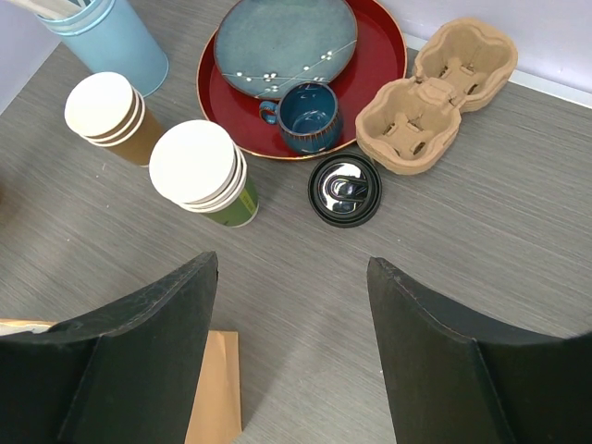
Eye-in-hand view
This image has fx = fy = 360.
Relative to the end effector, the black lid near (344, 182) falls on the right.
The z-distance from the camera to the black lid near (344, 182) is 42.6 cm.
